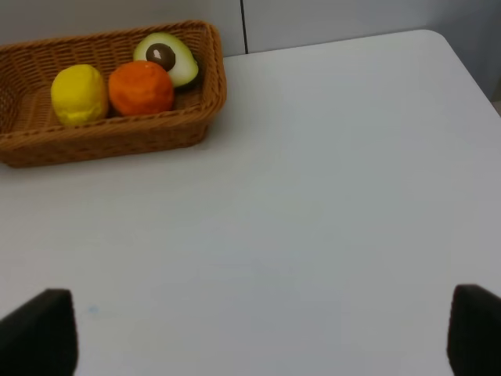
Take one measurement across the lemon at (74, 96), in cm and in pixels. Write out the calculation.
Actual size: about 6.2 cm
Opposite edges: (51, 104), (105, 86)
Size in the image = sqrt((105 - 51)^2 + (104 - 86)^2) = 57 px
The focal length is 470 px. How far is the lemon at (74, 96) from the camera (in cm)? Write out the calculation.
Depth = focal length * actual size / size in the image = 470 * 6.2 / 57 = 51.1 cm
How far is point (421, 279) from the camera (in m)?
0.41
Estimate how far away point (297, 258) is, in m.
0.44
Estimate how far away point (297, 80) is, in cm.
62.0
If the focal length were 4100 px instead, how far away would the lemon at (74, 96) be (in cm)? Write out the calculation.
Depth = focal length * actual size / size in the image = 4100 * 6.2 / 57 = 446.0 cm
